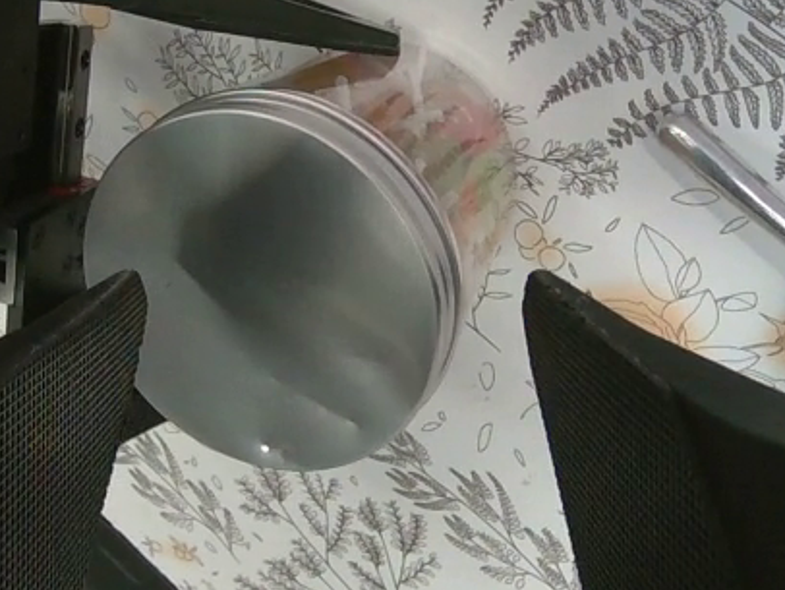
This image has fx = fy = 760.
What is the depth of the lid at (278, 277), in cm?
15.8
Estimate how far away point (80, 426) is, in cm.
11.0
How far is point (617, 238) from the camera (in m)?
0.230
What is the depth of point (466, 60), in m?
0.230
